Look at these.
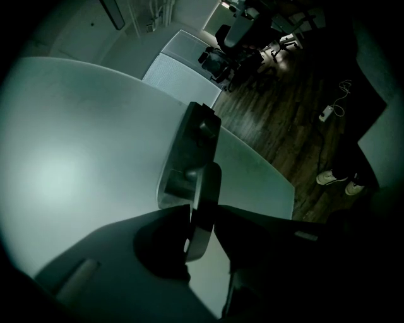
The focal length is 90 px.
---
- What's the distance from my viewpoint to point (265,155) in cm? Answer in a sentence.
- Point (265,155) appears at a camera distance of 101.1 cm.
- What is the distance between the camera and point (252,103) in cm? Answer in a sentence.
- Point (252,103) is at a depth of 141.4 cm.
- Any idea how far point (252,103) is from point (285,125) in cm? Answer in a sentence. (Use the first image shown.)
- Point (252,103) and point (285,125) sit about 81.4 cm from each other.
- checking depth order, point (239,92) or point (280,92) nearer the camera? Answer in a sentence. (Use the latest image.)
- Between point (239,92) and point (280,92), the lens is nearest to point (280,92).
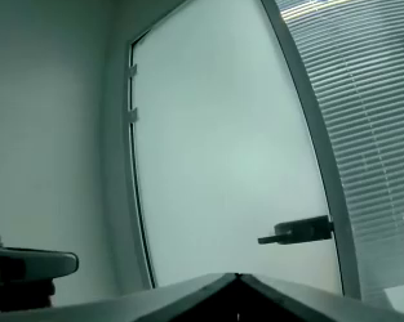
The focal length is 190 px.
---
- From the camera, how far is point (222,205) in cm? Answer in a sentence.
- The depth of point (222,205) is 75.3 cm.
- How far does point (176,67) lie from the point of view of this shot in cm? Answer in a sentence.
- Point (176,67) sits 101.0 cm from the camera.
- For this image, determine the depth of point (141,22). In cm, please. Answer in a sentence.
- The scene depth at point (141,22) is 128.0 cm.
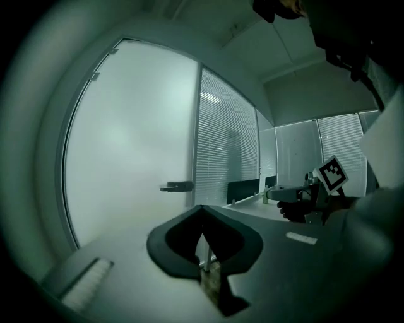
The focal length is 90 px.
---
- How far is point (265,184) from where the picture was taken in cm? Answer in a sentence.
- Point (265,184) appears at a camera distance of 152.6 cm.
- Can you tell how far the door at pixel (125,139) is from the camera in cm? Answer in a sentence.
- The door at pixel (125,139) lies at roughly 50.8 cm from the camera.
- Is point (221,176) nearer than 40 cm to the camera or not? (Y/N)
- N
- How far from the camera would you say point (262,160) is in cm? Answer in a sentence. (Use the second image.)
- Point (262,160) lies at roughly 68.1 cm from the camera.
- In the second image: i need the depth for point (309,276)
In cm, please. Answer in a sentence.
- Along the camera's viewing axis, point (309,276) is 53.1 cm out.
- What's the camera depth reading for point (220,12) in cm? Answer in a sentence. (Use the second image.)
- The z-distance from the camera to point (220,12) is 90.2 cm.
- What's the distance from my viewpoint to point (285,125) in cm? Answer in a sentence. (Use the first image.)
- The distance from the camera to point (285,125) is 86.8 cm.
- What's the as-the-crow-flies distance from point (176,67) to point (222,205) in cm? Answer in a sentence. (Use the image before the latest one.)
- The segment joining point (176,67) and point (222,205) has a length of 76.0 cm.
